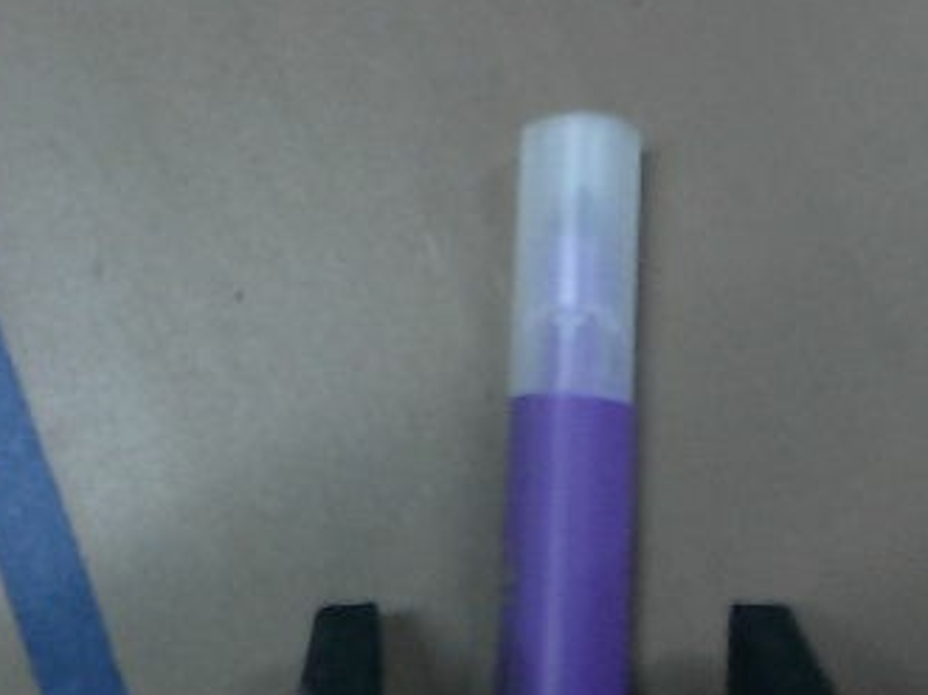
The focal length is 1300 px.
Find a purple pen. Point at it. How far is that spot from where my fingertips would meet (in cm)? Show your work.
Where the fingertips would meet: at (565, 664), depth ≈ 16.0 cm
Purple pen: at (566, 614), depth ≈ 15.1 cm
Forward = object depth - fingertip depth = 15.1 - 16.0 = -0.9 cm
Right of the fingertips ≈ -0.1 cm
Down from the fingertips ≈ -0.9 cm
Straight-line distance = √(forward² + right² + down²) = √((-0.9)² + (-0.1)² + (-0.9)²) = 1.3 cm
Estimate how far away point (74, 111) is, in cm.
18.1
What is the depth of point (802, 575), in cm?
16.2
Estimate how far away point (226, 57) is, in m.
0.182
